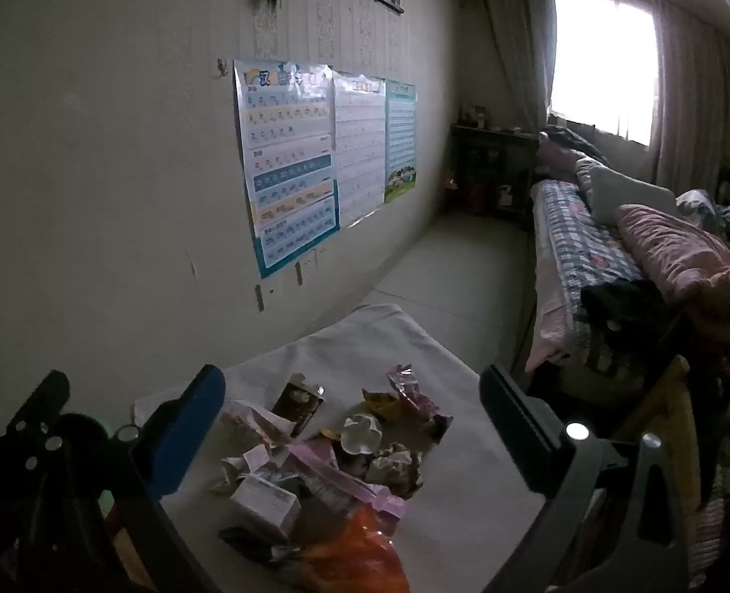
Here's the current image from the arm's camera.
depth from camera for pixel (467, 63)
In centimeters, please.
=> 187.1 centimeters.
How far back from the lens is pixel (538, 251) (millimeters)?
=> 1025 millimeters from the camera.
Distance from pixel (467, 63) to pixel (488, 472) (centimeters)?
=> That's roughly 268.2 centimeters.
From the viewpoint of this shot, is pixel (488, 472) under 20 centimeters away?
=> No.
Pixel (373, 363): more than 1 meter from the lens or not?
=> No.
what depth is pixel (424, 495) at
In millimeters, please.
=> Around 322 millimeters.
